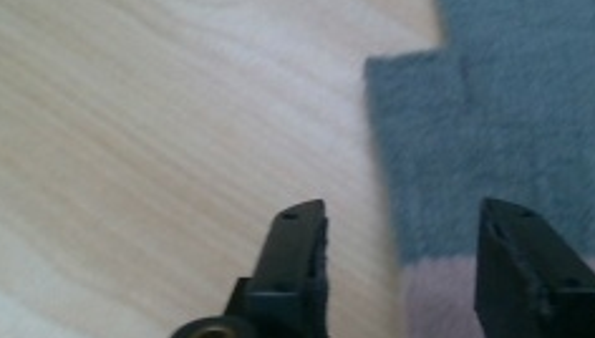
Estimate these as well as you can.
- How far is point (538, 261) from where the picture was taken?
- 0.072m.
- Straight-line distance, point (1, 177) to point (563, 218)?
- 0.168m.
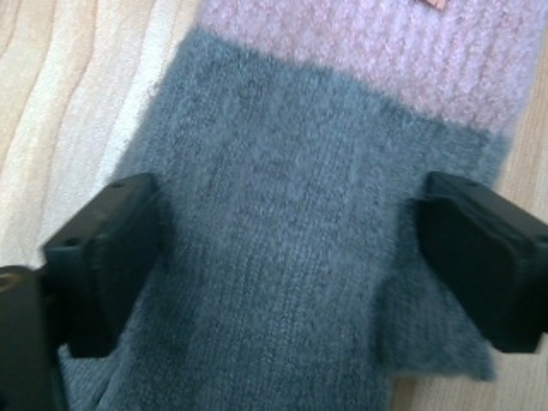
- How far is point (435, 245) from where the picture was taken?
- 0.091m.
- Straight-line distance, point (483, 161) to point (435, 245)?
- 0.032m.
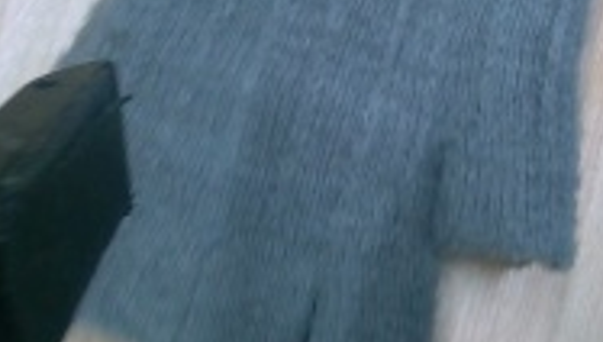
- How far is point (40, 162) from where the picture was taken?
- 0.077m.
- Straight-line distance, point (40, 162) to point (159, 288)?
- 0.068m.
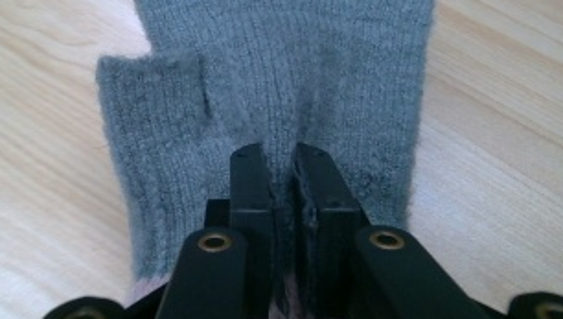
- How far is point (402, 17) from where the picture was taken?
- 0.137m.
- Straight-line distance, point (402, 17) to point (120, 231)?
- 0.130m.
